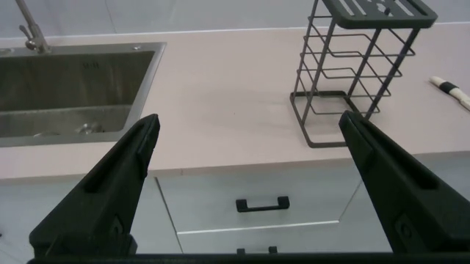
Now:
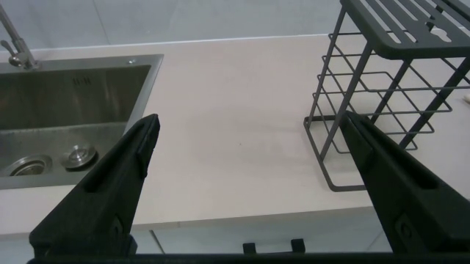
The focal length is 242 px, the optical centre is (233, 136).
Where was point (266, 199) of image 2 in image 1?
[255, 153]
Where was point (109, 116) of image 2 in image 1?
[115, 98]
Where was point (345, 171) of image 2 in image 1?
[323, 134]
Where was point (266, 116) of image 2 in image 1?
[257, 93]
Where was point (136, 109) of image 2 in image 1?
[143, 86]
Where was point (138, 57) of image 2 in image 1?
[143, 44]
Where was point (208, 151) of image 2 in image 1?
[206, 118]
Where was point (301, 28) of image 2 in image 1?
[291, 22]
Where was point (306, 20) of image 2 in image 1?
[295, 14]
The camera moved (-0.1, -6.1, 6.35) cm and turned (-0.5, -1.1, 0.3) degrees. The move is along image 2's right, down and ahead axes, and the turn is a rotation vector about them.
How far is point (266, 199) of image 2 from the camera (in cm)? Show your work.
In image 1: (255, 153)
Lens distortion: small
With the camera's turn undone = (255, 153) rotated by (0.5, 1.1, -0.3) degrees = (260, 151)
Disparity in y = 151 − 199 = -48 px
Pixels from centre = 151 − 136 = 15 px
Depth = (focal length × move down − pixels from centre × move ahead) ÷ disparity = (242 × (-6.1) − 15 × 6.35) ÷ (-48) = (-1476.2 − 95.25) ÷ (-48) = -1571.45 ÷ (-48) = 32.7 cm
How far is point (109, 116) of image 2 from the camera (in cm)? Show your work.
In image 1: (115, 98)
Lens distortion: small
With the camera's turn undone = (115, 98) rotated by (0.5, 1.1, -0.3) degrees = (120, 97)
Disparity in y = 97 − 116 = -19 px
Pixels from centre = 97 − 136 = -39 px
Depth = (focal length × move down − pixels from centre × move ahead) ÷ disparity = (242 × (-6.1) − (-39) × 6.35) ÷ (-19) = (-1476.2 − (-247.65)) ÷ (-19) = -1228.55 ÷ (-19) = 64.7 cm
